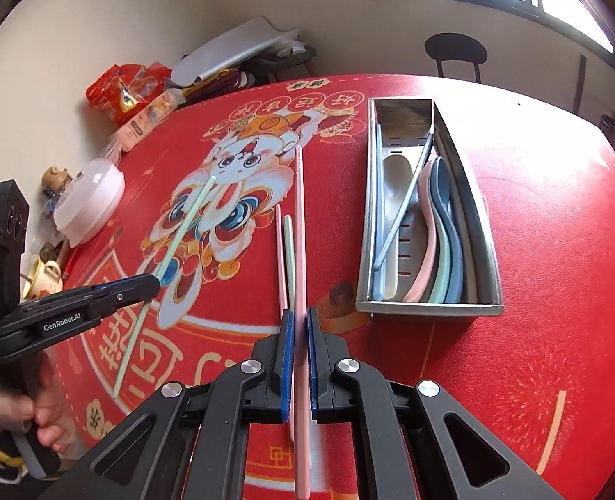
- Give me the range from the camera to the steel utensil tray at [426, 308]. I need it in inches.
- Around 5.3in.
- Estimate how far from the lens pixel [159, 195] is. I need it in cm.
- The depth is 38.0cm.
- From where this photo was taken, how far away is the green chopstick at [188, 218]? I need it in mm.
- Maybe 313mm.
